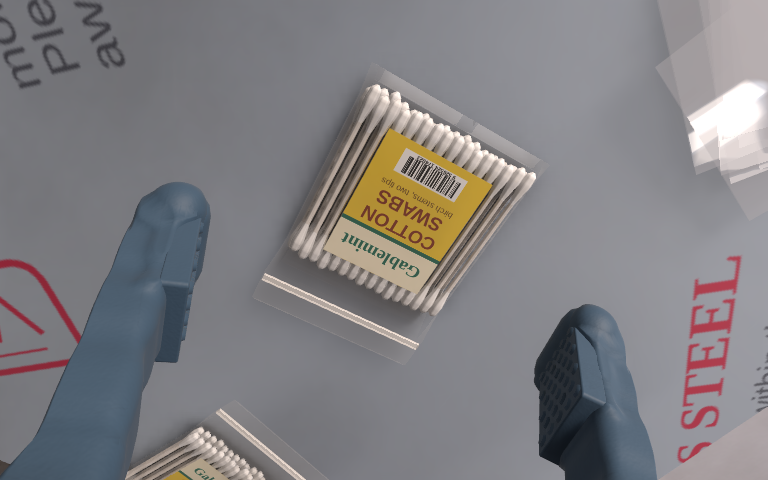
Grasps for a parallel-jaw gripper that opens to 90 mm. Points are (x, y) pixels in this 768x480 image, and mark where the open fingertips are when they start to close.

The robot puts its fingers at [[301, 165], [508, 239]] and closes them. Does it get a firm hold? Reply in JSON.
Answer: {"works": true}

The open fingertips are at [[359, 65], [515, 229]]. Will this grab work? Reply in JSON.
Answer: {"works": true}

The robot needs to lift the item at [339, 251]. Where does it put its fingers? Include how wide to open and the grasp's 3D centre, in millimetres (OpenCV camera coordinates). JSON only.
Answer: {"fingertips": [[303, 156], [497, 256]], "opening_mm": 90, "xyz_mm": [8, -13, 188]}

